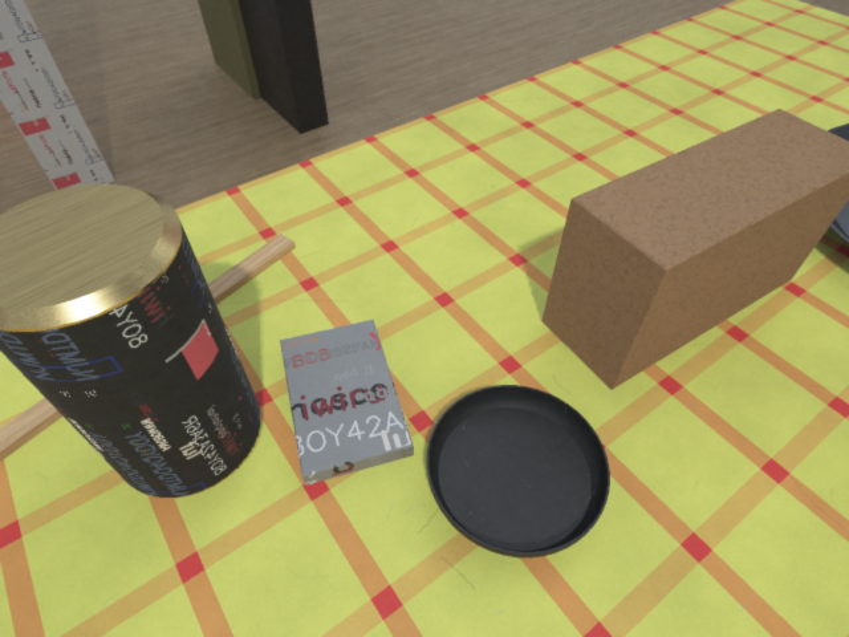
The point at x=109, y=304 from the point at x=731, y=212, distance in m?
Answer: 0.239
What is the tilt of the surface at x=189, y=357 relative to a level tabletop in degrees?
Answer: 90
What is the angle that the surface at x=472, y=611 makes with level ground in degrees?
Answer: 0
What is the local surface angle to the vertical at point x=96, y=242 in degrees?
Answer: 90
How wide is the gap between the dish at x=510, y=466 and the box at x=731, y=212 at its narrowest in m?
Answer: 0.031
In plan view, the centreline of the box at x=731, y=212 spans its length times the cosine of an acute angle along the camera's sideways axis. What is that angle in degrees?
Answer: 32
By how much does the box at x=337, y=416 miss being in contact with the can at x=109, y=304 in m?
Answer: 0.015
